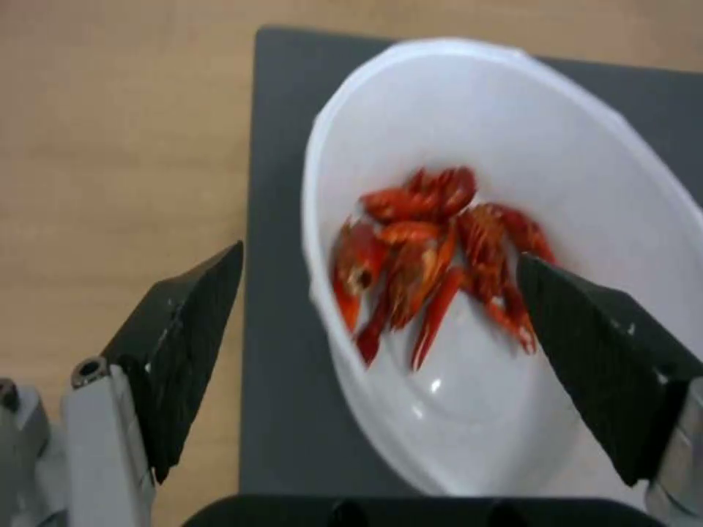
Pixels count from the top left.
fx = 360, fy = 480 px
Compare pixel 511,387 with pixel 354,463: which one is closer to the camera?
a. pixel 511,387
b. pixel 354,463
b
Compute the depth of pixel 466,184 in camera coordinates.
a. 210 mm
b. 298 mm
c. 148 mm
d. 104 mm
b
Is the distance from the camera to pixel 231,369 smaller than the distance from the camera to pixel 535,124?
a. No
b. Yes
b
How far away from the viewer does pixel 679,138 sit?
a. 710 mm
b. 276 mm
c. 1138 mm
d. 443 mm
d
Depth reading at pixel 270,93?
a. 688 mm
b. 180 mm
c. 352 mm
c
